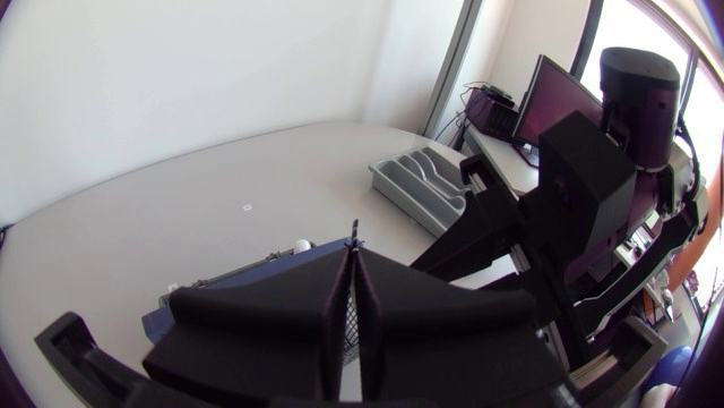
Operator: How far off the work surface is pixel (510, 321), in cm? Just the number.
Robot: 35.4
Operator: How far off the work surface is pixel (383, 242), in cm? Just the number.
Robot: 0.0
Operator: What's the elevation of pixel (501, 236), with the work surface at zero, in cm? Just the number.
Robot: 31.5
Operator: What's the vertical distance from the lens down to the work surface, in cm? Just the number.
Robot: 39.0
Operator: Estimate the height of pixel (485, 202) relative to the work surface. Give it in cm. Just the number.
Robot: 32.1
